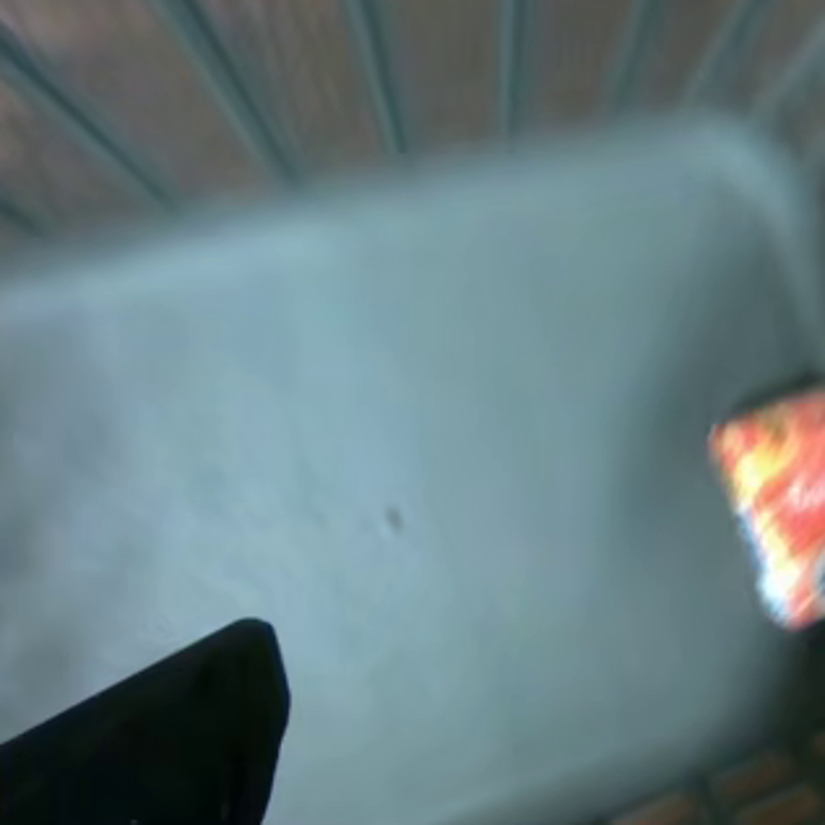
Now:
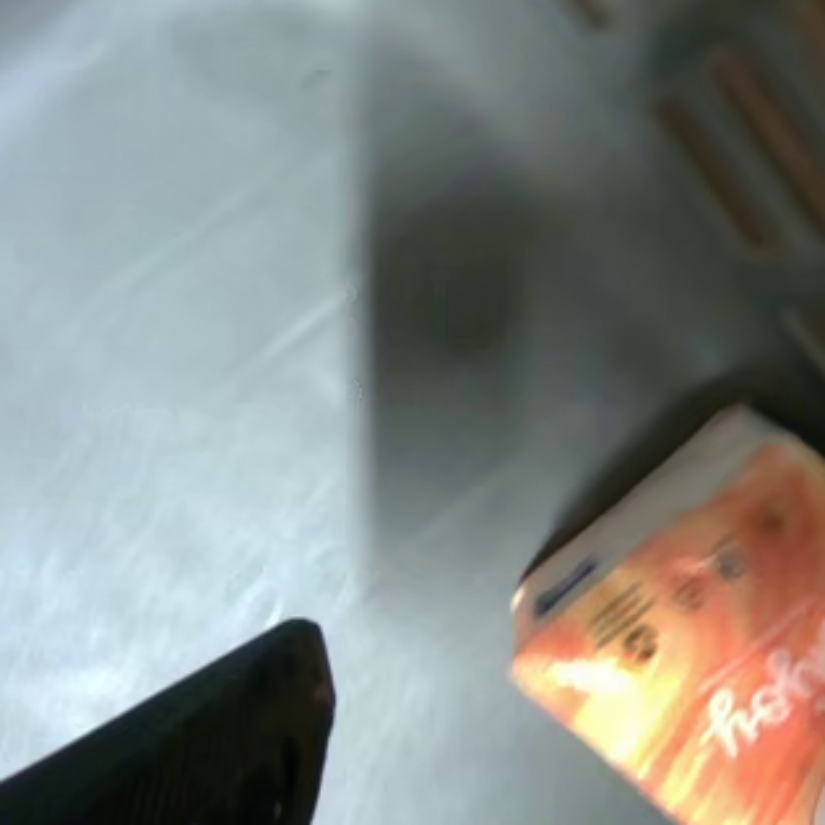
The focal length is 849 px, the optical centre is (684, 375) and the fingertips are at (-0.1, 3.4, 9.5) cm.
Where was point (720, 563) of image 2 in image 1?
[822, 419]
